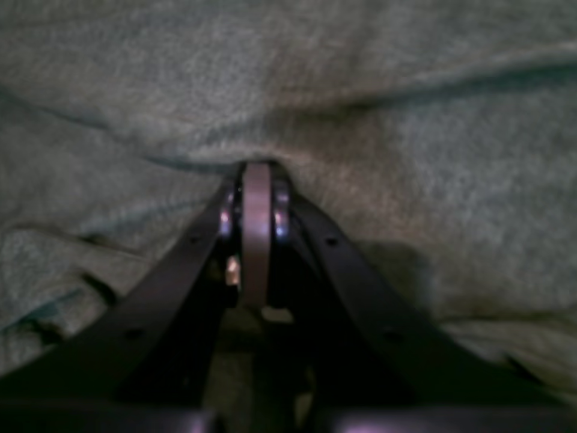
Input: Estimate how far from the lens the spot at (330, 195) is. (in cm) Answer in a sentence.
Output: Relative to the camera, the spot at (330, 195) sits at a depth of 11.3 cm.
Input: Estimate how far the spot at (88, 414) lies from the spot at (317, 264) in the physical scene. (in cm) Answer in a sentence.
Output: The actual distance between the spot at (317, 264) and the spot at (88, 414) is close to 5.5 cm.
Input: Is the spot at (364, 284) nearer than 10 cm to the camera or not? Reply YES or NO.
Output: YES
Input: Report the depth value at the spot at (88, 414). (in cm) Answer in a sentence.
Output: The spot at (88, 414) has a depth from the camera of 3.6 cm.
Input: Depth reading at the spot at (317, 264)? (in cm) Answer in a sentence.
Output: The camera sees the spot at (317, 264) at a depth of 8.1 cm.
Input: Does the spot at (319, 275) fall at a range of less than 4.8 cm from the camera? Reply YES or NO.
Output: NO
